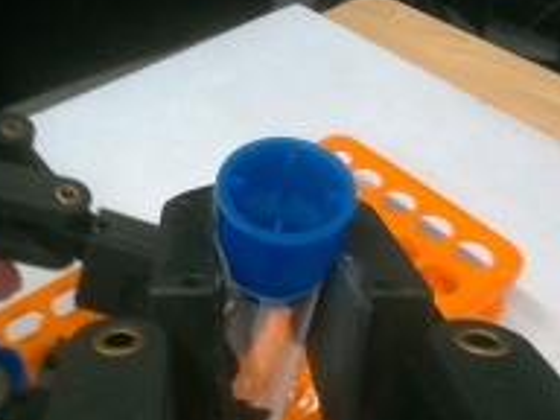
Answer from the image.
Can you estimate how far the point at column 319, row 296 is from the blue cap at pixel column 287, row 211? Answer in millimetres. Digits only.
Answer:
13
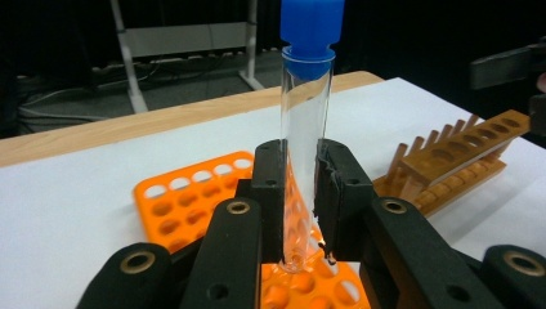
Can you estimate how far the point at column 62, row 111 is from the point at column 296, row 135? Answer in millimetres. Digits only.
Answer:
1864
